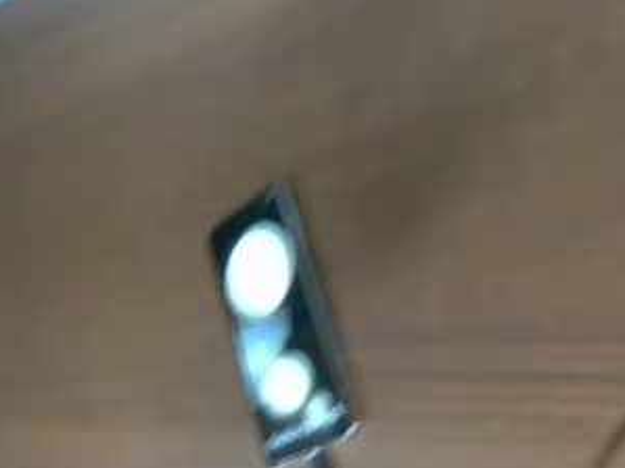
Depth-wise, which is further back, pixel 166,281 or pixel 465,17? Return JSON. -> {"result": "pixel 166,281"}
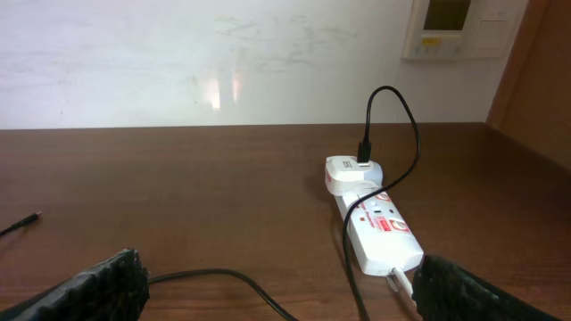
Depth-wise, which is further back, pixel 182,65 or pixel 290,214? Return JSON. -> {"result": "pixel 182,65"}
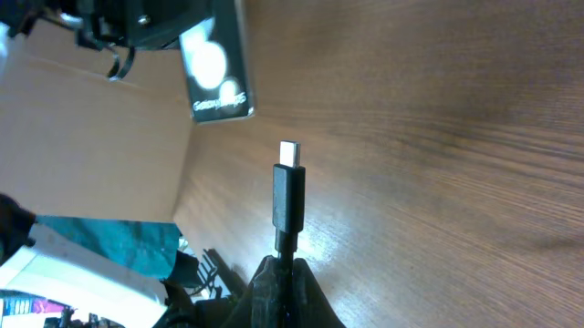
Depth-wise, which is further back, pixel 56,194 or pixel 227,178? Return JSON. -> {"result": "pixel 56,194"}
